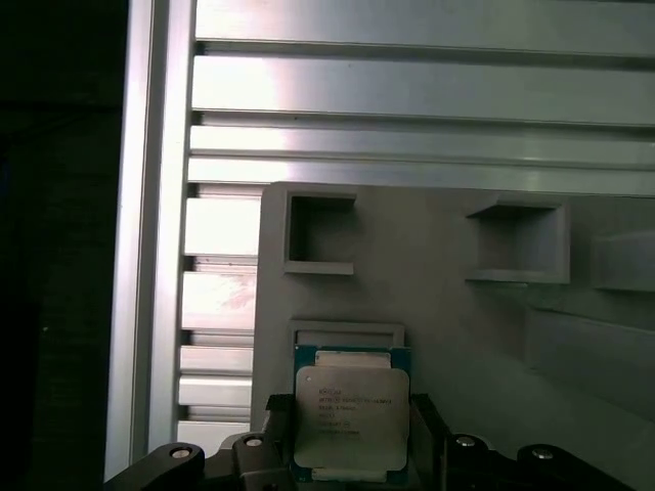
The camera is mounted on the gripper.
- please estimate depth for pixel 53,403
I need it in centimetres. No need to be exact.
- Roughly 103 cm.
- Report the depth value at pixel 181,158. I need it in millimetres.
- Maybe 221 mm.
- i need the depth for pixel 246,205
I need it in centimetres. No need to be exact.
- About 22 cm from the camera.
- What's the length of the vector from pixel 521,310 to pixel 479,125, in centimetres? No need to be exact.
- It comes to 10 cm.
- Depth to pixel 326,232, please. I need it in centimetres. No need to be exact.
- About 21 cm from the camera.
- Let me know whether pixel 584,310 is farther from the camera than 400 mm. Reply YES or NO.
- NO
